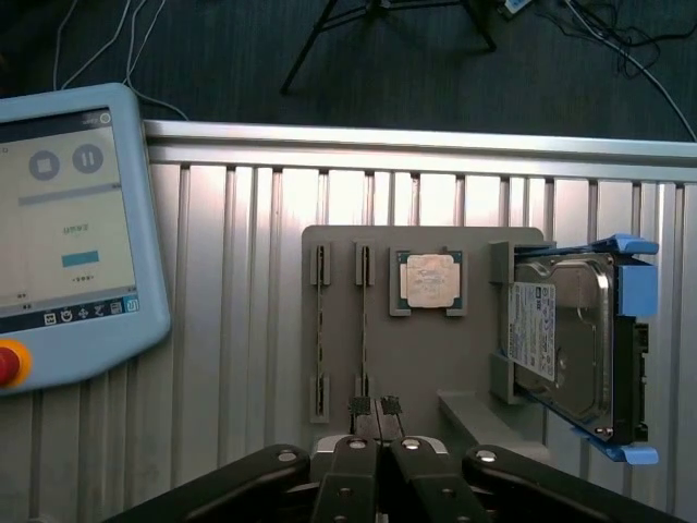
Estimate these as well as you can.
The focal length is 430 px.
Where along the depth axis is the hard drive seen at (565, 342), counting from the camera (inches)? 10.1 inches
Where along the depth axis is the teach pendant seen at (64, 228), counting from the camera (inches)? 13.2 inches
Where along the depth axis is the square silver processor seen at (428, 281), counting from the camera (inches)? 13.8 inches
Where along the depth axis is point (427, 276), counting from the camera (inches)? 13.8 inches
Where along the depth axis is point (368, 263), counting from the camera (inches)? 13.5 inches
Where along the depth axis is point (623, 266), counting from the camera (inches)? 8.5 inches
